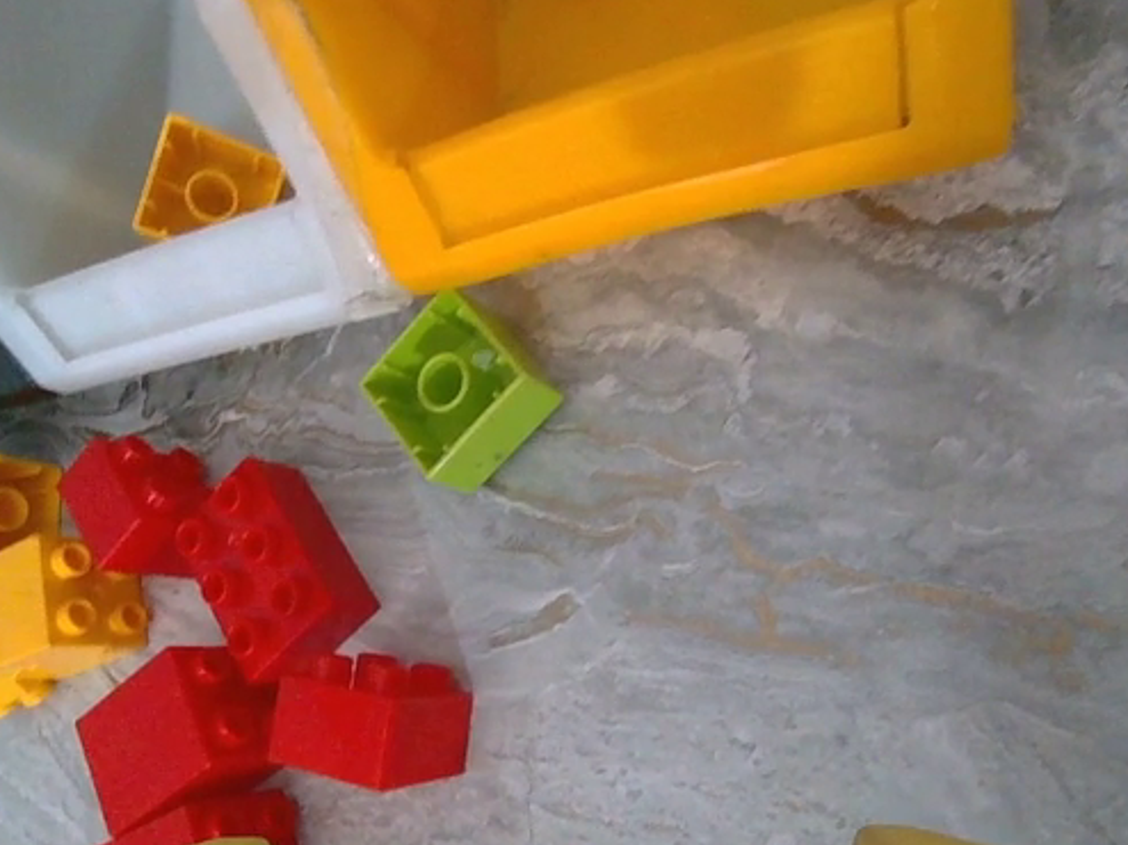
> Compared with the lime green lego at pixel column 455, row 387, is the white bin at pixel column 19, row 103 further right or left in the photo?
left
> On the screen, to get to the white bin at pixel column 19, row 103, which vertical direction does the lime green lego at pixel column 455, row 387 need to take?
up
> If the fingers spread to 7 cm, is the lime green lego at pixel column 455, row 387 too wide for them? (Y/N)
N
